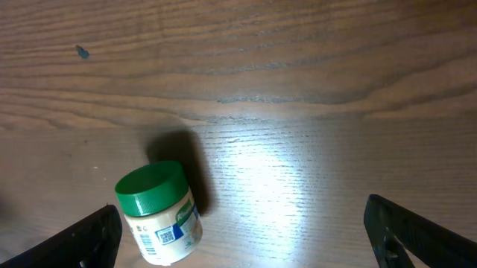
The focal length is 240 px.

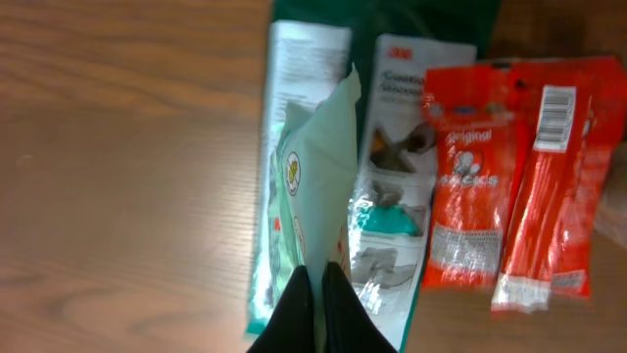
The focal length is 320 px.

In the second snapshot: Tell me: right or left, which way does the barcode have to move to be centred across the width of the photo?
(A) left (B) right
(A)
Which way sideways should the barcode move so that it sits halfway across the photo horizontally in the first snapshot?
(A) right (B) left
(A)
